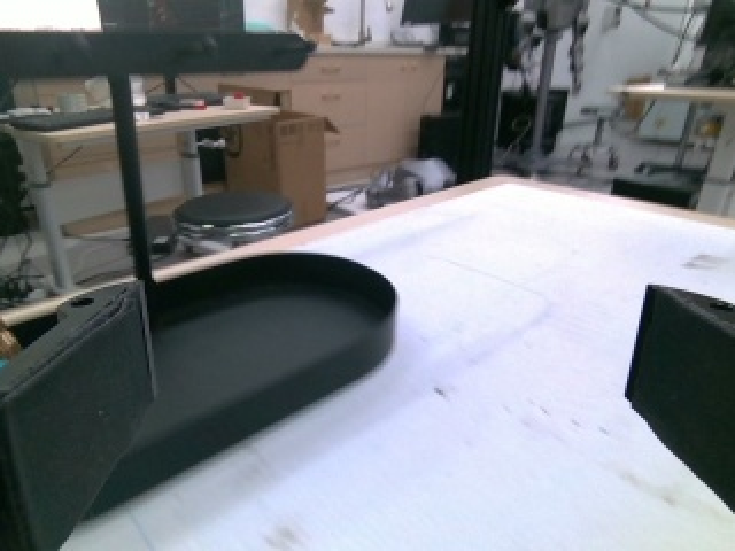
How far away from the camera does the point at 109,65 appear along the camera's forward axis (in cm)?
25.8

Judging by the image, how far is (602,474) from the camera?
24.4 centimetres

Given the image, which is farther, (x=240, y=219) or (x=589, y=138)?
(x=589, y=138)

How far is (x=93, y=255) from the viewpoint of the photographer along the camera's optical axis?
2.18 meters

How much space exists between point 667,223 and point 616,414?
0.41m

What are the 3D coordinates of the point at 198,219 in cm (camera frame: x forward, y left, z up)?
(119.3, 41.2, 13.7)

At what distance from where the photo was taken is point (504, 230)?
565 mm

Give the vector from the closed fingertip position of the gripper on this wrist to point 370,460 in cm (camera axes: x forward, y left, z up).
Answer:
(13.3, 0.2, -8.4)

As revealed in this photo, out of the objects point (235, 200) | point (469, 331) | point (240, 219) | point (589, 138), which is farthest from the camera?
point (589, 138)

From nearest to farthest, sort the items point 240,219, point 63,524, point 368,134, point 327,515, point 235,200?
point 63,524, point 327,515, point 240,219, point 235,200, point 368,134

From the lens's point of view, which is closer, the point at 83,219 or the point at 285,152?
the point at 83,219

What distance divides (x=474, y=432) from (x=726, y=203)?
220.8 centimetres

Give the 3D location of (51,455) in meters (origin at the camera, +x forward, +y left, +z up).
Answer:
(0.059, 0.039, -0.022)

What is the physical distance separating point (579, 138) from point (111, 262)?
3868 millimetres

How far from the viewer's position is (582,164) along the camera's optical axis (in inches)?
152.62

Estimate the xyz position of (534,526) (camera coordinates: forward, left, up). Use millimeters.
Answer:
(216, -71, -107)

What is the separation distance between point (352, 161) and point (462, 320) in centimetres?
298.0

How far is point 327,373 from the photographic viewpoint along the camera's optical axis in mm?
280

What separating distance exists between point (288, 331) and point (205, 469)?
134 millimetres

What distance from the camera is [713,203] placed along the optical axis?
6.403 feet

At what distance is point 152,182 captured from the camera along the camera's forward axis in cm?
201.1

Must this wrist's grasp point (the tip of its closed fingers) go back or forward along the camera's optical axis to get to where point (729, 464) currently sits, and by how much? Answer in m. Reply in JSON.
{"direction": "back", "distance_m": 0.037}

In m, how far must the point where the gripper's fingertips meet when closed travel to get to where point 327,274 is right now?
0.30

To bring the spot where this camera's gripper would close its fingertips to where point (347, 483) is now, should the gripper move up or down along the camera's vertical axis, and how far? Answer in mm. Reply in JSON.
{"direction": "down", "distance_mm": 90}

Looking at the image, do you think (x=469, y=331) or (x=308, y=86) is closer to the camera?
(x=469, y=331)

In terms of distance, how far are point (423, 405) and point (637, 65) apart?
4.66m

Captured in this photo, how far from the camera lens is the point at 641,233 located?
0.57 metres
